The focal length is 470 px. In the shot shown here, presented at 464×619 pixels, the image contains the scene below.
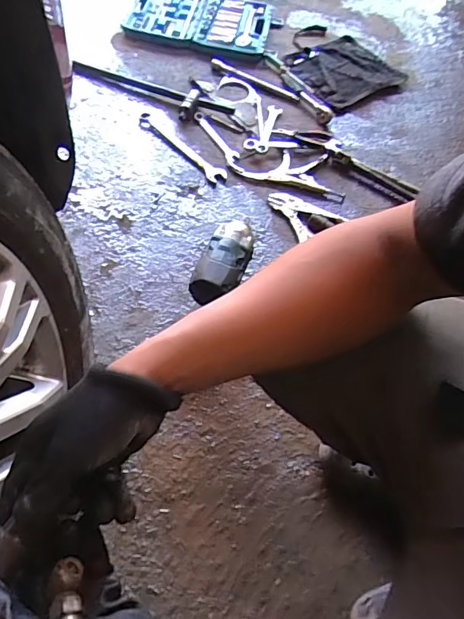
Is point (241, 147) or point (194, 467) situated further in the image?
point (241, 147)

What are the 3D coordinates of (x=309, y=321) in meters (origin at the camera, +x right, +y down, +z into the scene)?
(0.059, 0.009, 0.364)

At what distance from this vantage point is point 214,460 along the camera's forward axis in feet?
2.33

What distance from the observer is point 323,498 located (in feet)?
2.30

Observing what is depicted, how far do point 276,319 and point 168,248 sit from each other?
57.4 centimetres

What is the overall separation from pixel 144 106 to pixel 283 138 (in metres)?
0.33

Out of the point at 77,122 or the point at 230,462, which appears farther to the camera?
the point at 77,122

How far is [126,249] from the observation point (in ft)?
2.89

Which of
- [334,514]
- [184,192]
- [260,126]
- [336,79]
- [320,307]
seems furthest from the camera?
[336,79]

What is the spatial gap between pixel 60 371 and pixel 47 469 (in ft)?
0.57

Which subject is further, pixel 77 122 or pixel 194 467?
pixel 77 122

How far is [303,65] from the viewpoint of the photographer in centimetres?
121.7

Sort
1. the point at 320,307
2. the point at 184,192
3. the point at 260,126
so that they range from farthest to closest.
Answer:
the point at 260,126 → the point at 184,192 → the point at 320,307

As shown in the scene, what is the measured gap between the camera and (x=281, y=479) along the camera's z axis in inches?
27.97

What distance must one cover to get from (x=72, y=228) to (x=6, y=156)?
1.907 feet

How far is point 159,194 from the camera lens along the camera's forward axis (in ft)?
3.18

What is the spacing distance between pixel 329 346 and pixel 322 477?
0.41 metres

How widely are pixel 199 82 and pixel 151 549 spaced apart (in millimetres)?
1021

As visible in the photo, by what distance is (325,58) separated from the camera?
124.3 centimetres

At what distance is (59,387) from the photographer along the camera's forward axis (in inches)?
18.54

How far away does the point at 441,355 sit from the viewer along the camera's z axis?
1.345 feet

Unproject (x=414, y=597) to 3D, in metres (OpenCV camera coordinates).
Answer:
(0.131, 0.207, 0.355)

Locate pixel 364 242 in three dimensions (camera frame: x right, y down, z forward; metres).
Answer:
(0.098, -0.050, 0.356)
